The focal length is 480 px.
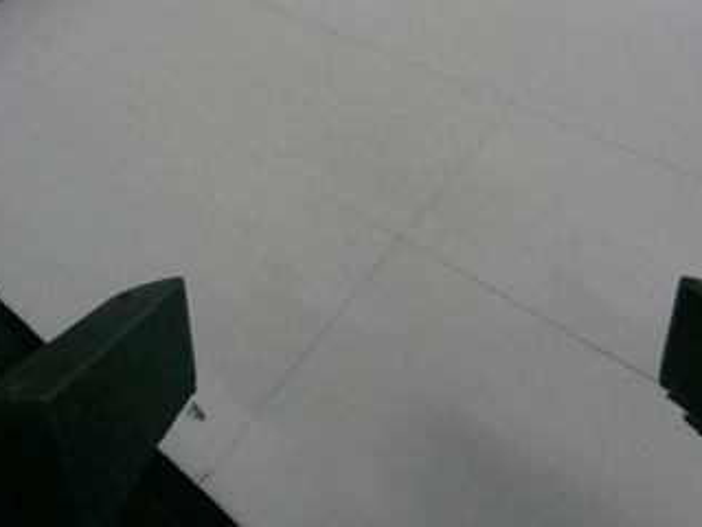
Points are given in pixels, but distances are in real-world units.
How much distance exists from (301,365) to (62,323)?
95 mm

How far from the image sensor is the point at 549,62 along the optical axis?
0.770 ft

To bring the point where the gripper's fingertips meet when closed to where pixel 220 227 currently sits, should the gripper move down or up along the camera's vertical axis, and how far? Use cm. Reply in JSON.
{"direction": "up", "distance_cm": 2.2}

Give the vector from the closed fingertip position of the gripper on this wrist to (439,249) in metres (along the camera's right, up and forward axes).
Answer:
(0.019, 0.012, 0.074)

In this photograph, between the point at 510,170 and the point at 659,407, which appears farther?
the point at 510,170

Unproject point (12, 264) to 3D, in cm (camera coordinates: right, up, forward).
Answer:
(-13.9, 0.0, 20.4)

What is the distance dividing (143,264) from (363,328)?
9.4 centimetres

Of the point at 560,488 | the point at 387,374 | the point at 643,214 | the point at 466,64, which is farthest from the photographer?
the point at 466,64

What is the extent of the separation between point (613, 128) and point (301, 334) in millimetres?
165

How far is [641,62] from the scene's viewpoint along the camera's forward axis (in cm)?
22.8

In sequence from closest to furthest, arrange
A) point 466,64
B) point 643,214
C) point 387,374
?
point 387,374
point 643,214
point 466,64

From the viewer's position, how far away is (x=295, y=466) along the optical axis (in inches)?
5.94

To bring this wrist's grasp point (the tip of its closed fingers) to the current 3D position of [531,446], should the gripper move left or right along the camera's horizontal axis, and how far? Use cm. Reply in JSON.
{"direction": "right", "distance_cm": 4.0}

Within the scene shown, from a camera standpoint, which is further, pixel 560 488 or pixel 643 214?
pixel 643 214

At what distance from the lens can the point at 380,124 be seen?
22.4 centimetres

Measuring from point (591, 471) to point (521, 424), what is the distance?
0.077 ft

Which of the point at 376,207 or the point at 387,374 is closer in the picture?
the point at 387,374

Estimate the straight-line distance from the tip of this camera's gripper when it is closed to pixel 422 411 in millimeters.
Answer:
60

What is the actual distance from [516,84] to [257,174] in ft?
0.435

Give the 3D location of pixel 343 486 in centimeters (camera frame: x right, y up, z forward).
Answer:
(-0.2, -6.8, 14.6)

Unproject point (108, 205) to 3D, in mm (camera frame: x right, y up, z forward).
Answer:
(-106, 25, 215)

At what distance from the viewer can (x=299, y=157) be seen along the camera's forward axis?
0.218 meters

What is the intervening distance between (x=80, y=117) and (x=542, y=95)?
0.229 metres

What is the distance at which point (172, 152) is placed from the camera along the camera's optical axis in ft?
0.749

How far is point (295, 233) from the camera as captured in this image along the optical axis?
0.646ft

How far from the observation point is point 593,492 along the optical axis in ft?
0.445

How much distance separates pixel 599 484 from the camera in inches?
5.37
